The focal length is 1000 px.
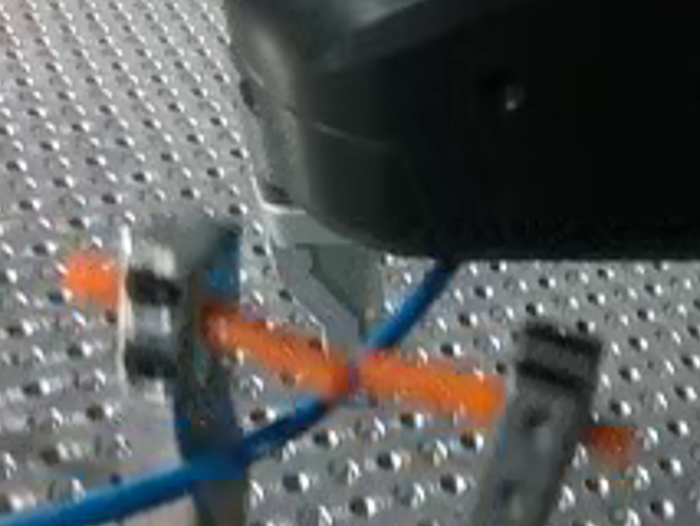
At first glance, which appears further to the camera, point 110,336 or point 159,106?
point 159,106

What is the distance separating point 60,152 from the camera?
40.9 centimetres

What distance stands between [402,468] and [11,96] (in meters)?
0.253

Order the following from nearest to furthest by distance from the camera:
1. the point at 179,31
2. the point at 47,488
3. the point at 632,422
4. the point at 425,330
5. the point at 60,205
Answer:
the point at 47,488, the point at 632,422, the point at 425,330, the point at 60,205, the point at 179,31

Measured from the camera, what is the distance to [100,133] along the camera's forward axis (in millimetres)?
427

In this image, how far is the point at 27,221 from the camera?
36.8 centimetres

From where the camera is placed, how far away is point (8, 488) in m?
0.266

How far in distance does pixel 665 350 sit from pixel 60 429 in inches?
8.05

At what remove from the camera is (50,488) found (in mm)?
268

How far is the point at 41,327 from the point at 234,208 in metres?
0.098

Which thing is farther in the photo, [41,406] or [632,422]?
[632,422]

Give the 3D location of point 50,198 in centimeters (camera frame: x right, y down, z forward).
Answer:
(-10.7, -2.3, 38.1)

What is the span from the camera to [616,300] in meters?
0.375

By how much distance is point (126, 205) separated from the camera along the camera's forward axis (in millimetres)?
384

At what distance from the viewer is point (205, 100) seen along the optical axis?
0.466m

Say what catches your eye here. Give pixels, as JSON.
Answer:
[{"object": "thin post", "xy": [188, 396]}]

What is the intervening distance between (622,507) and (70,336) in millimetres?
175

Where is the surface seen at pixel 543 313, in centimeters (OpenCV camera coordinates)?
(7.1, 1.9, 36.1)
